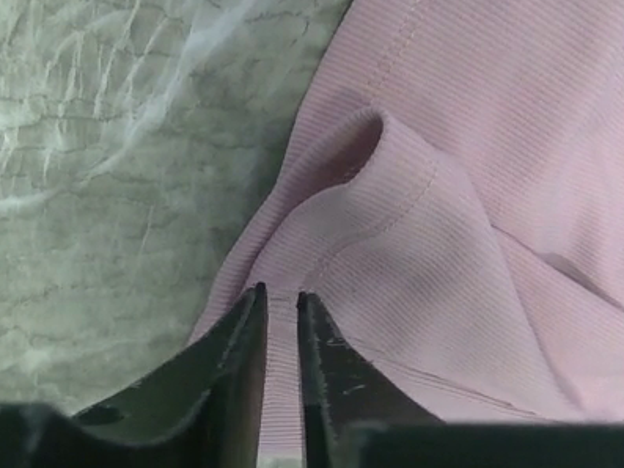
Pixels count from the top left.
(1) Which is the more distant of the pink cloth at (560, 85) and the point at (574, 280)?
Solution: The point at (574, 280).
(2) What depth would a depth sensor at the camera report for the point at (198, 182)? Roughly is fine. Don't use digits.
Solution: Six inches.
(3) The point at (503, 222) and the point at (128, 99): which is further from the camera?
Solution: The point at (503, 222).
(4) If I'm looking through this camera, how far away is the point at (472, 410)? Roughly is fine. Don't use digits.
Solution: Eight inches.
